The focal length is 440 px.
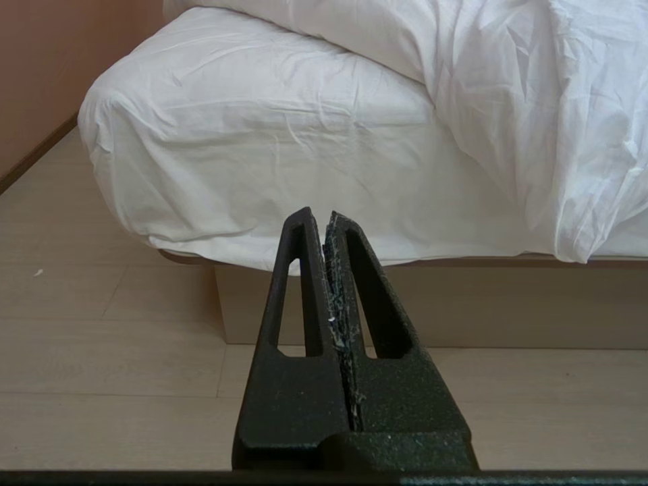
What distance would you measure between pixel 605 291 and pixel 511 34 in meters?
0.568

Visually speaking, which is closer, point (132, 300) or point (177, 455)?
point (177, 455)

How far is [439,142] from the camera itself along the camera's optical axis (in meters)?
0.607

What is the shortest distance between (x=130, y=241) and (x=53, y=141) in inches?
33.08

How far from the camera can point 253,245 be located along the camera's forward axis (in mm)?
685

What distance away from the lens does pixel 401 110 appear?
0.594 m

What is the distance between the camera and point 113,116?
604 millimetres

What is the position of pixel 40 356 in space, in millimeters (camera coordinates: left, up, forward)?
(605, -241, 880)

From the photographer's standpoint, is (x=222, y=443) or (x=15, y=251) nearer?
(x=222, y=443)

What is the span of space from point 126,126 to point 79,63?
1.644 meters

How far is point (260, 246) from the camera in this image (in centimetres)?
68.5

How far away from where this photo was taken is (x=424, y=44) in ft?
1.849

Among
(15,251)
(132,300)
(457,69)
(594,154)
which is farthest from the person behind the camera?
(15,251)

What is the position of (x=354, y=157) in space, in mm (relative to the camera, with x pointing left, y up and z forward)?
(-41, 120, 621)

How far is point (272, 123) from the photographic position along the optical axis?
60.1 cm

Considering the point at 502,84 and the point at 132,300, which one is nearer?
the point at 502,84

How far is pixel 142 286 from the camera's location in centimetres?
105.9

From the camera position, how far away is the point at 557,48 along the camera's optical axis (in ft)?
1.447

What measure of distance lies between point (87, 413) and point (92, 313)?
0.271m

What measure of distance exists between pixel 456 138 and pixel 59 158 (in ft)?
5.195

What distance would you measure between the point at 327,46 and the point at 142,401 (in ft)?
2.373

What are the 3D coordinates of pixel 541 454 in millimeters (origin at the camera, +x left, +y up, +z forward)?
(-378, -371, 786)

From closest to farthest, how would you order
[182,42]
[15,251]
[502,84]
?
[502,84]
[182,42]
[15,251]
